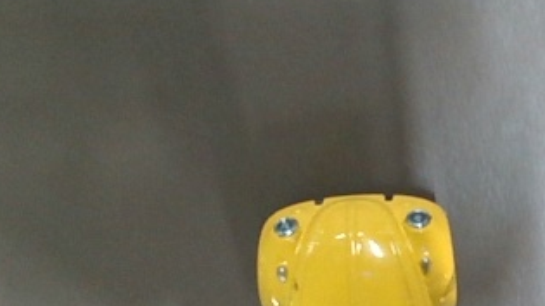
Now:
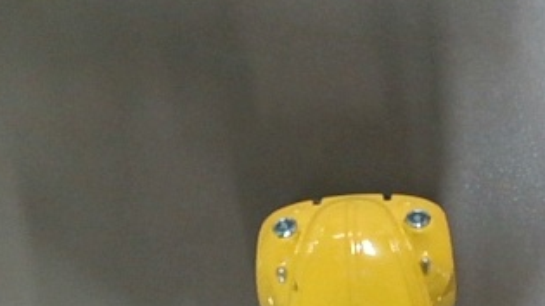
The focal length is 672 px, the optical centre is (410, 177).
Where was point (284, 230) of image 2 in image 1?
moved
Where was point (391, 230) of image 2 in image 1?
moved
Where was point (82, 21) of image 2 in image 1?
[141, 281]
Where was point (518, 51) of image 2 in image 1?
out of view
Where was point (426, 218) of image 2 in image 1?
moved
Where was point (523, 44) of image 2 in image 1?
out of view
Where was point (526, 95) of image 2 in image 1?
out of view
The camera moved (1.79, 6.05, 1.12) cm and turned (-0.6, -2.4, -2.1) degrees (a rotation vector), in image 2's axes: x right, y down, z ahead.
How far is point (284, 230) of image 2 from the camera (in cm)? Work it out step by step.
In image 1: it moved, so can't triangulate
Depth by eye ≈ 15.3 cm
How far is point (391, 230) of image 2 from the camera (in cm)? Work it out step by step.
In image 1: it moved, so can't triangulate
Depth by eye ≈ 14.7 cm
